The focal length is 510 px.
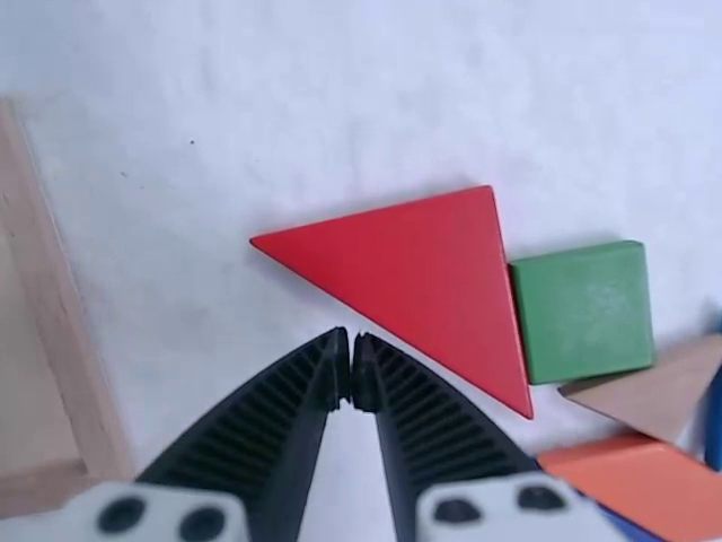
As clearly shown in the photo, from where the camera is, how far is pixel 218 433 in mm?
94

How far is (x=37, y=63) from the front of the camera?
15.4 cm

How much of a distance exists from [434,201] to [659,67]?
73 millimetres

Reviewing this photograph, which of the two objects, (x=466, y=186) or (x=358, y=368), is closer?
(x=358, y=368)

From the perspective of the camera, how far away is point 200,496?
76 millimetres

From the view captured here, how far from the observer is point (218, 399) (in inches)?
6.62

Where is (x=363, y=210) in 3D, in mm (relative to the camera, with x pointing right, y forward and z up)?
(3, 156, 16)

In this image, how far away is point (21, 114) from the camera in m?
0.157

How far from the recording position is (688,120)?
0.484ft

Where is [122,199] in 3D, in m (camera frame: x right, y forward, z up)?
(-0.072, 0.159, 0.020)

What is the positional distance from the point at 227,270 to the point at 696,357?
0.145 m

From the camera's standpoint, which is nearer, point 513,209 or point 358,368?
point 358,368

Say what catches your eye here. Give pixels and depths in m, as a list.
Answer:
- red triangle (417, 283): 0.152 m
- green square (583, 311): 0.150 m

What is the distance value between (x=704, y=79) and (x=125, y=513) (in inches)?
6.86

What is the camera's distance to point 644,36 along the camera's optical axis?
0.144m

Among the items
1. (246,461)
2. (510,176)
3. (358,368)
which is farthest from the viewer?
(510,176)

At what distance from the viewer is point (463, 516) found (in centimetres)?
7.5

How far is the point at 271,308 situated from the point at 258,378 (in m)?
0.055
